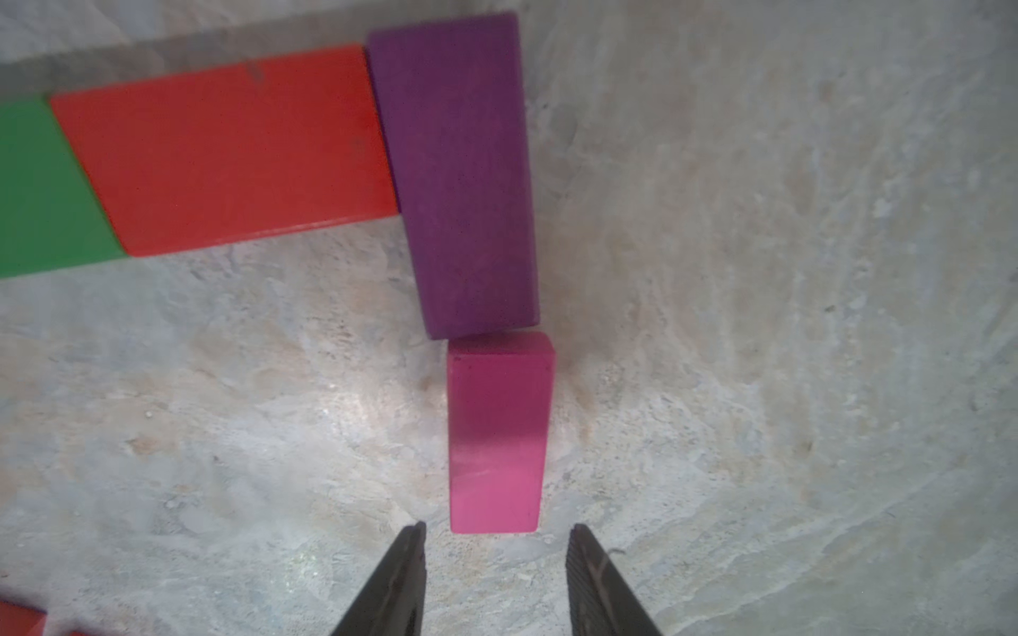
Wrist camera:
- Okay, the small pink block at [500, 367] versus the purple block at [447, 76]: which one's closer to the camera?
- Of the small pink block at [500, 367] and the purple block at [447, 76], the lower depth value goes to the purple block.
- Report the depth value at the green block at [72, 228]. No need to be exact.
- The z-distance from the camera to the green block at [72, 228] is 76 mm.
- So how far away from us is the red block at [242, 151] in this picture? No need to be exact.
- The distance from the camera to the red block at [242, 151] comes out to 73 mm.
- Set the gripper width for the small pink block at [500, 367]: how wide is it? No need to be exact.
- The true width of the small pink block at [500, 367] is 27 mm.
